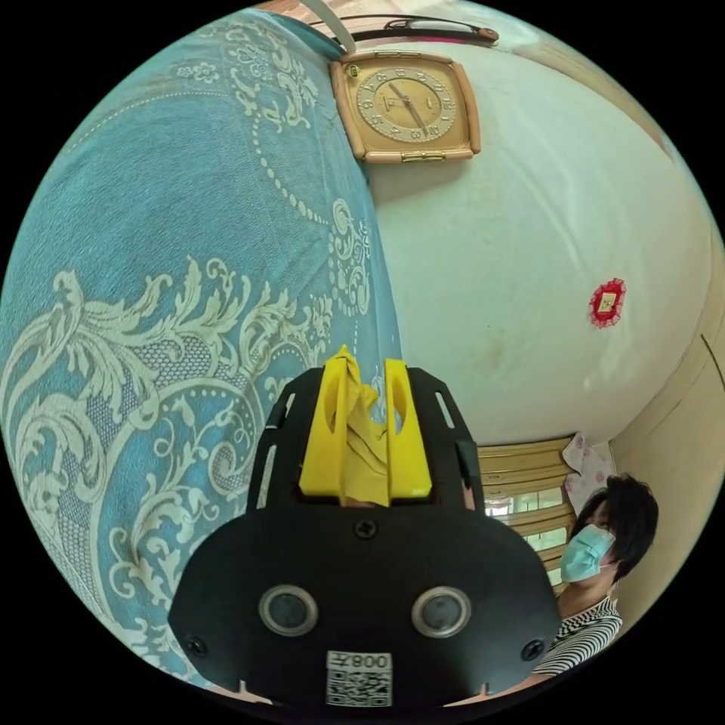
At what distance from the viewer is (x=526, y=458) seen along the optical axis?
7.264 ft

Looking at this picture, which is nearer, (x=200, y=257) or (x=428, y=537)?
(x=428, y=537)

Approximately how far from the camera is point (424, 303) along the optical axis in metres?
1.24

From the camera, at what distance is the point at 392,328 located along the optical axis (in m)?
1.14

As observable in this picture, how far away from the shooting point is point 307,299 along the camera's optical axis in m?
0.36

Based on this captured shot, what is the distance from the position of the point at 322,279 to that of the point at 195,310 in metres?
0.30

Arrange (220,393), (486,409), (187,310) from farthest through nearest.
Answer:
1. (486,409)
2. (220,393)
3. (187,310)

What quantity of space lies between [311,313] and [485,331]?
1.32 m

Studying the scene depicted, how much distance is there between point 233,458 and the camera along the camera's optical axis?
197 mm

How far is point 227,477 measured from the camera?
18.3 centimetres

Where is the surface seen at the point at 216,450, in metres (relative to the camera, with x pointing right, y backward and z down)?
(-0.150, -0.174, 0.083)

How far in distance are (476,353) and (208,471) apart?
164.4cm

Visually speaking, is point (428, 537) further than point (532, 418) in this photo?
No

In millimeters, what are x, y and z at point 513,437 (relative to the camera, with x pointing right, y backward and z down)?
(2008, -2327, 925)

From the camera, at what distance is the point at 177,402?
0.14 metres

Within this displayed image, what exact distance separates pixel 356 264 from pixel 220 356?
54.7 centimetres

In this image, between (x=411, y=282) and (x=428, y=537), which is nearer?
(x=428, y=537)

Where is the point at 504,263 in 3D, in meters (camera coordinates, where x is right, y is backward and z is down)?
(0.786, -0.942, -0.583)

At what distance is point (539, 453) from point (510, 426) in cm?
82.0

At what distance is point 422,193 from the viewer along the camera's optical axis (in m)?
0.79

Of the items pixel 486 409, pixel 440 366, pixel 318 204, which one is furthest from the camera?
pixel 486 409

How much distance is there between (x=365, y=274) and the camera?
0.72 metres

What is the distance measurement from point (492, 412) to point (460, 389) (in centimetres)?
60.9
